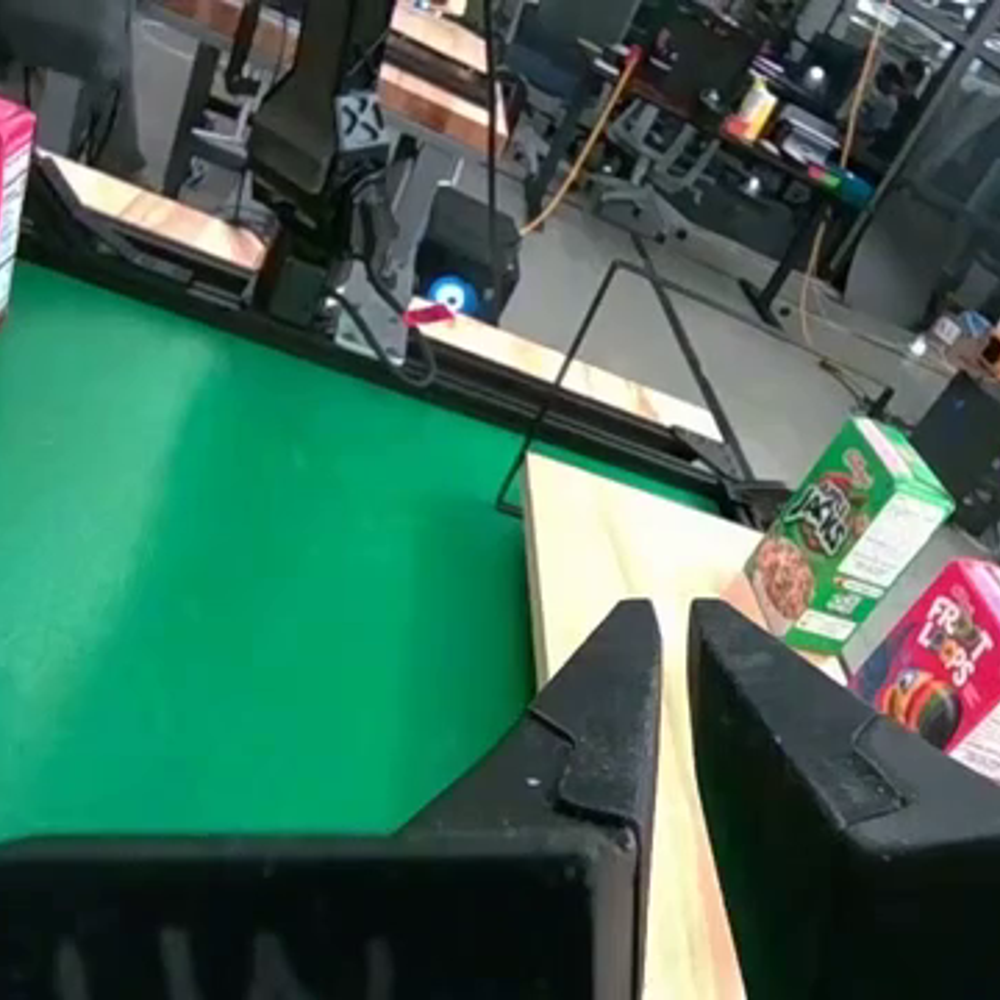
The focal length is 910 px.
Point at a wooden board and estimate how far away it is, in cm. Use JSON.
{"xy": [623, 545], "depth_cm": 54.0}
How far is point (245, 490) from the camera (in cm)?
48.8
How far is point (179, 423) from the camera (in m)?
0.510
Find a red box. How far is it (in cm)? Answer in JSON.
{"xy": [976, 676], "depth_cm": 38.8}
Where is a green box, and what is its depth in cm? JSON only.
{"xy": [870, 504], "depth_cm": 48.4}
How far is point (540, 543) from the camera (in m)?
0.508
